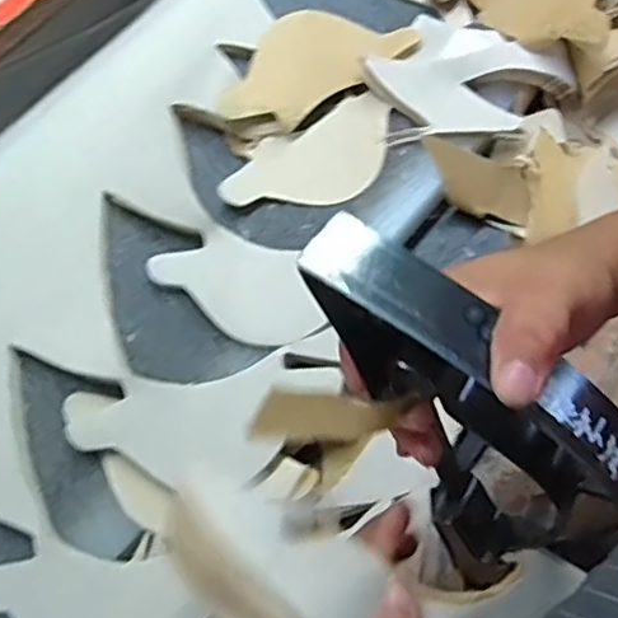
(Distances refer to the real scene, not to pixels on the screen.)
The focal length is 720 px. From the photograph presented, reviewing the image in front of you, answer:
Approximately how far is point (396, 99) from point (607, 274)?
0.941 ft

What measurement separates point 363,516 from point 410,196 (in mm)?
235

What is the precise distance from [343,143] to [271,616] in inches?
13.43

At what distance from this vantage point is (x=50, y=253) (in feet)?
1.738

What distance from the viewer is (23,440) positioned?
0.492 meters

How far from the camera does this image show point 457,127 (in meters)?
0.540

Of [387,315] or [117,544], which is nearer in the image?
[387,315]

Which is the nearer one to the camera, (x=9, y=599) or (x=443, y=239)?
(x=9, y=599)

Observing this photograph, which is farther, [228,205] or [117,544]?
[228,205]

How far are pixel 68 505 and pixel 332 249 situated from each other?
0.293 m

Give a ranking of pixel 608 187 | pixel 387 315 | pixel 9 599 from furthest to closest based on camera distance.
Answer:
pixel 608 187 → pixel 9 599 → pixel 387 315

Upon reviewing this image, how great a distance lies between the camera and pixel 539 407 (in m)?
0.268

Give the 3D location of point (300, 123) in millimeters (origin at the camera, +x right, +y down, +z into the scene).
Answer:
(-5, -142, 549)

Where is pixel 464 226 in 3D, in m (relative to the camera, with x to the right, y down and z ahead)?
(0.124, -0.066, 0.559)

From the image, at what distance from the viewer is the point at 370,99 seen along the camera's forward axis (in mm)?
555

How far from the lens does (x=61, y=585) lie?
45.1 cm

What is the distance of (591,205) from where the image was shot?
20.07 inches

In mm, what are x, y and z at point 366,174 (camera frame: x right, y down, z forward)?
(44, -102, 538)

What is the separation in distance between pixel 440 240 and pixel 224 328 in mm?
185

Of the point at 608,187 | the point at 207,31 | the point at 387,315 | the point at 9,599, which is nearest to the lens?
the point at 387,315

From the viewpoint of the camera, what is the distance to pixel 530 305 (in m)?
0.264

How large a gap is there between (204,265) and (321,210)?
0.094 meters

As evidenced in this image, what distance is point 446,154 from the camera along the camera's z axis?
52.0cm
